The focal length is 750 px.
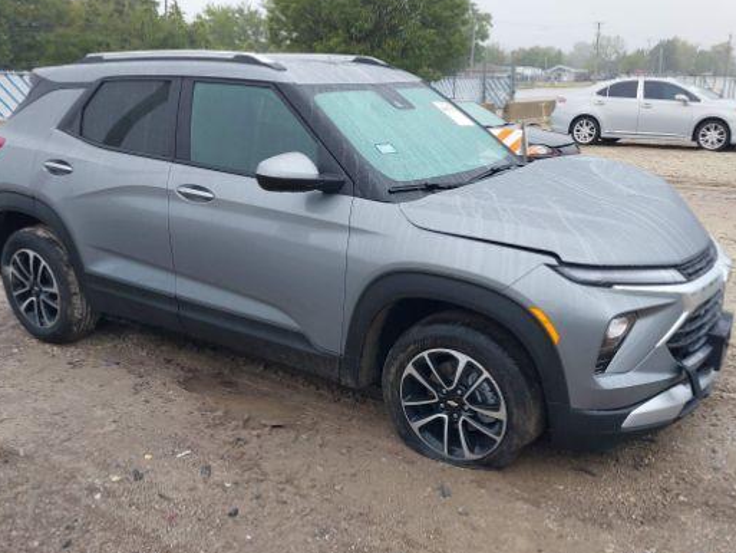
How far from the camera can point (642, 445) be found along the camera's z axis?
3.61m

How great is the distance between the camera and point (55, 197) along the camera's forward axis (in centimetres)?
448

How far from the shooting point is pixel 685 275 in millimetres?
3080

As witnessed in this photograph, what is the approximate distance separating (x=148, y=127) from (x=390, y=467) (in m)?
2.26

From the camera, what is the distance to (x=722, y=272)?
3.42 m

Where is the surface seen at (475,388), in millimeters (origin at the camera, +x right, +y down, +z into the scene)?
(464, 483, 3226)

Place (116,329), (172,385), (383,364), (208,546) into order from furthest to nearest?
(116,329) → (172,385) → (383,364) → (208,546)

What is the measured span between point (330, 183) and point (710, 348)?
1853mm

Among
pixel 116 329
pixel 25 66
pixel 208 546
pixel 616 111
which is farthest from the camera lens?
pixel 25 66

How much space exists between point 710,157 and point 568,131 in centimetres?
339

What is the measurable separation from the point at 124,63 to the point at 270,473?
253cm

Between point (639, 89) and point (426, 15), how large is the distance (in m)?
5.98

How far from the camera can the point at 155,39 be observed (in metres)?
45.9

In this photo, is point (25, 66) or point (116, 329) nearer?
point (116, 329)

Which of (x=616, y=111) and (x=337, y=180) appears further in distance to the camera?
(x=616, y=111)

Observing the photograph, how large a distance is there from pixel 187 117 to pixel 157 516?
2.03m

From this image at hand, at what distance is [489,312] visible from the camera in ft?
9.98

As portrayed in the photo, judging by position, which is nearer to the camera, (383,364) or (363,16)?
(383,364)

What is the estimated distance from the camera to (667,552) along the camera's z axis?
9.42 feet

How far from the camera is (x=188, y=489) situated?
334 cm

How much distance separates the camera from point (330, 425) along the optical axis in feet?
12.7

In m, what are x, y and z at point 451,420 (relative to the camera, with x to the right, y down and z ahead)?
(0.38, 0.65, 3.38)

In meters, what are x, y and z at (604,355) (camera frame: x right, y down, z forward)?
(0.92, 0.31, 2.91)
